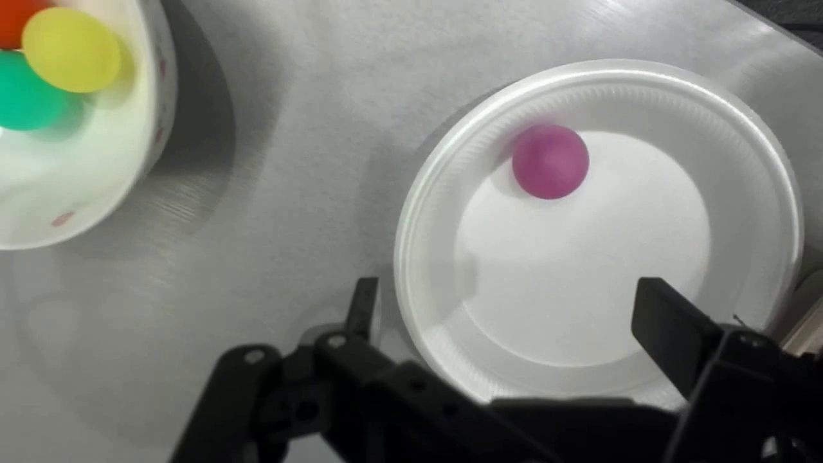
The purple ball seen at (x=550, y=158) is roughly 4 cm across.
